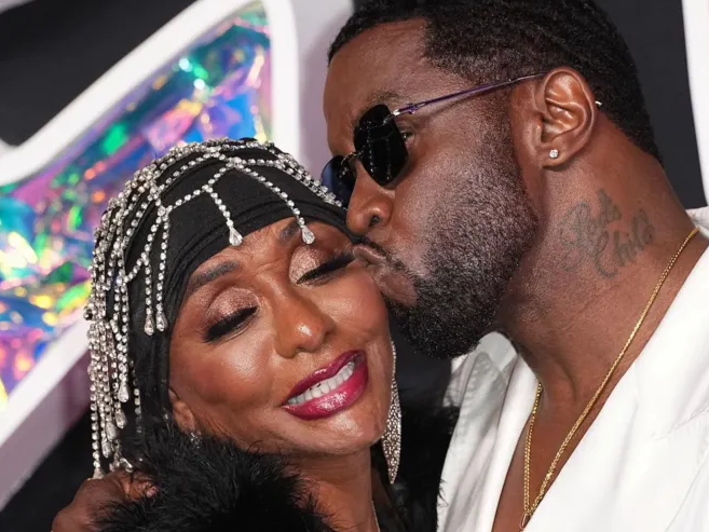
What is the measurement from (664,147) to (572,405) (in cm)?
88

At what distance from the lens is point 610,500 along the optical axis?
1.84 meters

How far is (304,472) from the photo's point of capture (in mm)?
2189

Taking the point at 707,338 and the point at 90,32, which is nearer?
the point at 707,338

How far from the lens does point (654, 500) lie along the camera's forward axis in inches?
69.9

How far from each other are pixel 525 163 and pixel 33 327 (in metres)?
1.61

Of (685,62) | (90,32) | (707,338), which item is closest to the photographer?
(707,338)

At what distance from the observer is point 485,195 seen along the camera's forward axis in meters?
1.99

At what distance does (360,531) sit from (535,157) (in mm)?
816

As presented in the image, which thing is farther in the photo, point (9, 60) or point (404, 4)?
point (9, 60)

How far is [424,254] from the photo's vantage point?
202 centimetres

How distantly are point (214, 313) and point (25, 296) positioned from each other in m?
1.16

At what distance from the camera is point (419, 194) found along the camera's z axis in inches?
79.7

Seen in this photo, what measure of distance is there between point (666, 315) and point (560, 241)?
0.23 meters

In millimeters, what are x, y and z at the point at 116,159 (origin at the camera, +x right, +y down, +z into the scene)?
(-611, -274, 2947)

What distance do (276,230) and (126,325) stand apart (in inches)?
13.4

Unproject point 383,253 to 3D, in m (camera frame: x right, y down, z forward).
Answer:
(0.05, -0.02, 2.06)

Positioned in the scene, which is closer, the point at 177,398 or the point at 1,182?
the point at 177,398

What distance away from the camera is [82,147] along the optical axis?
2919 mm

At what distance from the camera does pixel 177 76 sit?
288cm

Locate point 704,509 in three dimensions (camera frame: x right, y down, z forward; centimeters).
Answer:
(53, 37, 171)

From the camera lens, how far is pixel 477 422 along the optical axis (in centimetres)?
247

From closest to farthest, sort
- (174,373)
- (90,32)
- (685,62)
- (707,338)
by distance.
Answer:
(707,338), (174,373), (685,62), (90,32)
